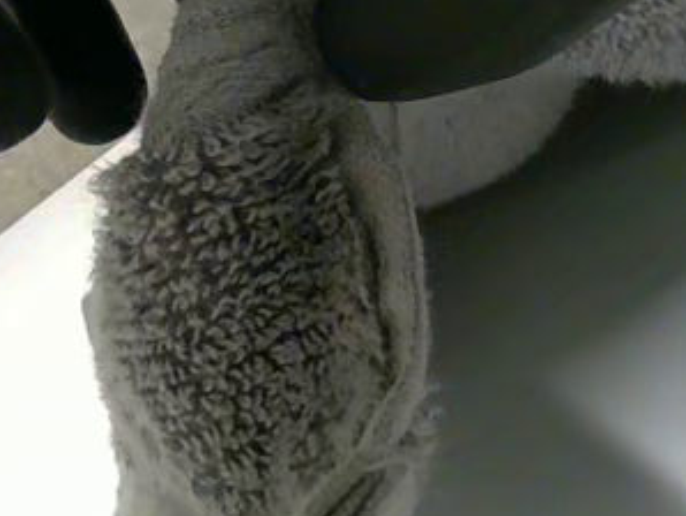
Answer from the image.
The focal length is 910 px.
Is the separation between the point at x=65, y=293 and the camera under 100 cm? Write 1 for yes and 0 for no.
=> 1
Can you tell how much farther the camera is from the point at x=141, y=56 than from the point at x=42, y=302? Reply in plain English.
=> By about 18.0 cm.
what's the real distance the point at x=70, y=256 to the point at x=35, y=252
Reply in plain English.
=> Roughly 6.1 cm in a straight line.
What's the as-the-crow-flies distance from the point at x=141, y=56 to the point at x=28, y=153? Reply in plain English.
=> approx 12.0 cm
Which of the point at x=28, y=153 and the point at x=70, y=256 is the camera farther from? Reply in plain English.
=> It's the point at x=28, y=153.
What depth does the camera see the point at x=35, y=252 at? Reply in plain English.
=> 61.5 cm, roughly.
